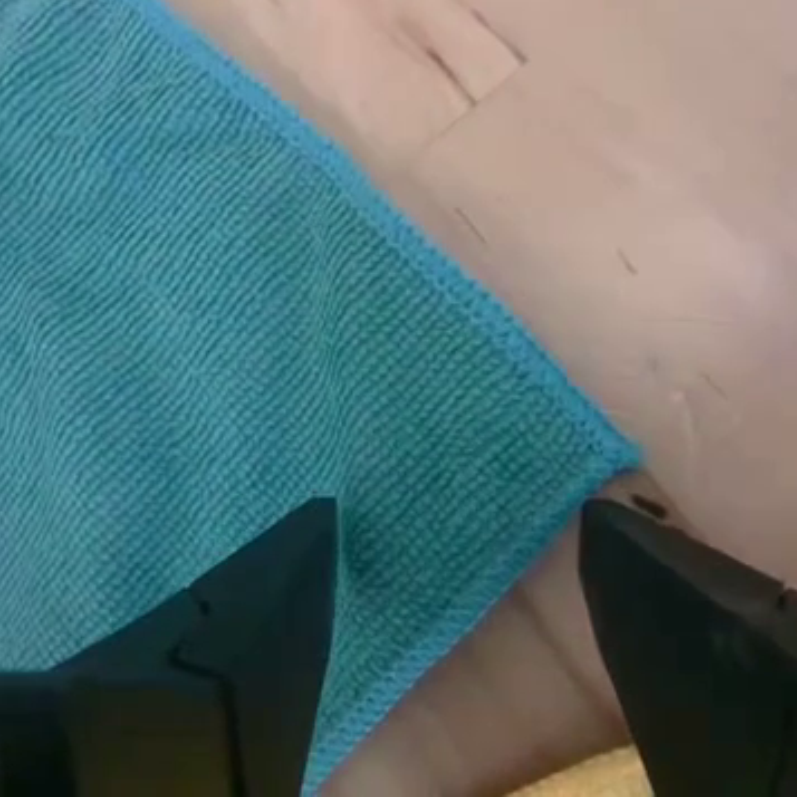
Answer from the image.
Hey, if I nudge the gripper 5 centimetres forward, are the fingertips going to end up short of the teal cloth @ (72, 327)?

No.

Quick check: is the end effector to the left of the teal cloth @ (72, 327)?

No.

